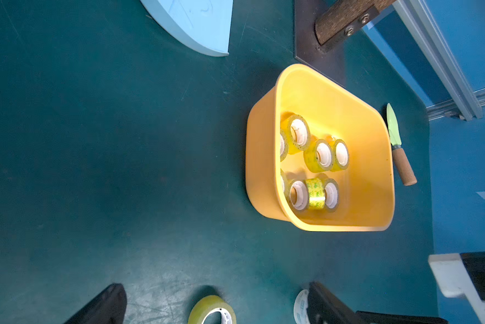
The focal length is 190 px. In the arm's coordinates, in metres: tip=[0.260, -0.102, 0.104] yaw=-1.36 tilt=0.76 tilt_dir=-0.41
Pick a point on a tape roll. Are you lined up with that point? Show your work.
Tape roll: at (294, 125)
Going straight down, the gripper lands at: (170, 246)
Gap right in the image ~ 0.163 m
Gap up in the image ~ 0.136 m
Image right, in the arm's axes = (cos(yaw), sin(yaw)) = (cos(-1.36), sin(-1.36)) = (0.209, -0.978)
Image up, in the arm's axes = (-sin(yaw), cos(yaw)) = (0.978, 0.209)
Move = gap right * image right + gap up * image up = 0.163 * (0.209, -0.978) + 0.136 * (0.978, 0.209) = (0.167, -0.131) m
New position = tip + move = (0.260, -0.102) + (0.167, -0.131) = (0.427, -0.233) m
Distance to move = sqrt(0.167**2 + (-0.131)**2) = 0.212 m
Lined up (within 0.02 m)? 0.212 >= 0.02, so no
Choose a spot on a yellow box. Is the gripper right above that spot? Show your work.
Yellow box: at (303, 93)
Going straight down, the gripper lands at: (170, 246)
Gap right in the image ~ 0.151 m
Gap up in the image ~ 0.163 m
Image right, in the arm's axes = (cos(yaw), sin(yaw)) = (cos(-1.36), sin(-1.36)) = (0.209, -0.978)
Image up, in the arm's axes = (-sin(yaw), cos(yaw)) = (0.978, 0.209)
Move = gap right * image right + gap up * image up = 0.151 * (0.209, -0.978) + 0.163 * (0.978, 0.209) = (0.191, -0.114) m
New position = tip + move = (0.260, -0.102) + (0.191, -0.114) = (0.451, -0.216) m
Distance to move = sqrt(0.191**2 + (-0.114)**2) = 0.222 m
Lined up (within 0.02 m)? 0.222 >= 0.02, so no
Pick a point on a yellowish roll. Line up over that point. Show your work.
Yellowish roll: at (314, 183)
Going straight down, the gripper lands at: (170, 246)
Gap right in the image ~ 0.172 m
Gap up in the image ~ 0.059 m
Image right, in the arm's axes = (cos(yaw), sin(yaw)) = (cos(-1.36), sin(-1.36)) = (0.209, -0.978)
Image up, in the arm's axes = (-sin(yaw), cos(yaw)) = (0.978, 0.209)
Move = gap right * image right + gap up * image up = 0.172 * (0.209, -0.978) + 0.059 * (0.978, 0.209) = (0.094, -0.156) m
New position = tip + move = (0.260, -0.102) + (0.094, -0.156) = (0.354, -0.258) m
Distance to move = sqrt(0.094**2 + (-0.156)**2) = 0.182 m
Already lined up (within 0.02 m)? 0.182 >= 0.02, so no
